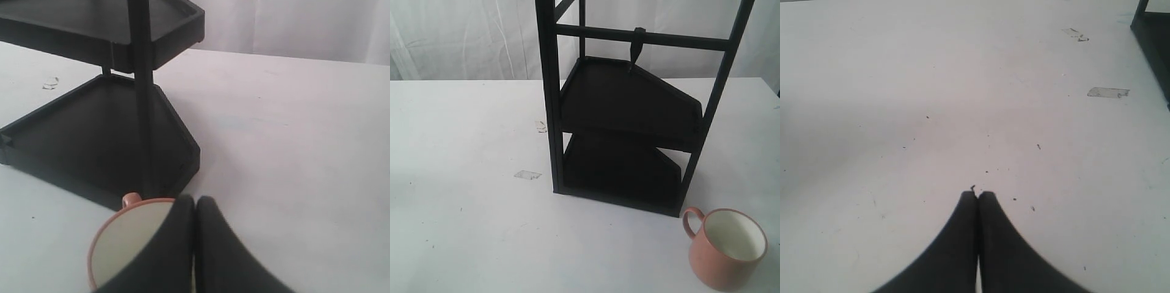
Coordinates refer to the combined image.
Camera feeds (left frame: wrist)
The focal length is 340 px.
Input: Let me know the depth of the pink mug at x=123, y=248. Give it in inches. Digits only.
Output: 8.7
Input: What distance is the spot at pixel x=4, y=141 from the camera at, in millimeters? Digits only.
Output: 389
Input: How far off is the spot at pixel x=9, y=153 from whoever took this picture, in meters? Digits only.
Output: 0.380
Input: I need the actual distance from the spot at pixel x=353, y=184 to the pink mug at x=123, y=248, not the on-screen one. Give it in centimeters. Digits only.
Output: 26.7
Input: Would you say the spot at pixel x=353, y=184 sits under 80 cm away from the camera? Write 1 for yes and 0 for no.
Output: 1
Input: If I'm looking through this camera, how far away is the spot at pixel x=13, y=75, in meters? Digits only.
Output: 0.588
